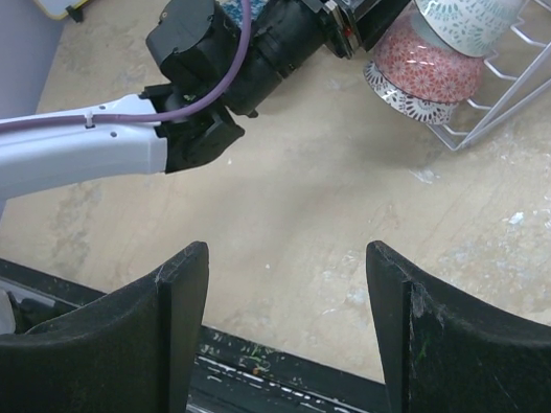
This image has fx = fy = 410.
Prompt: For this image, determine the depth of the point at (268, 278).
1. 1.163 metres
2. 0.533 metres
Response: 2

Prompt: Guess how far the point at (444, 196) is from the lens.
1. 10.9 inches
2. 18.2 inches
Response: 2

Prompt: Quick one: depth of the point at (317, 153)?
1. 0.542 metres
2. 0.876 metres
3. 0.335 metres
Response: 1

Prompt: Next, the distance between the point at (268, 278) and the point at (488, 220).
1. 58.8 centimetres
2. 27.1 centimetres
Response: 2

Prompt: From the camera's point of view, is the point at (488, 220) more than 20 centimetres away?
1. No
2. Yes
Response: 2

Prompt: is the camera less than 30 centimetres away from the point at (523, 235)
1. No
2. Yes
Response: 1

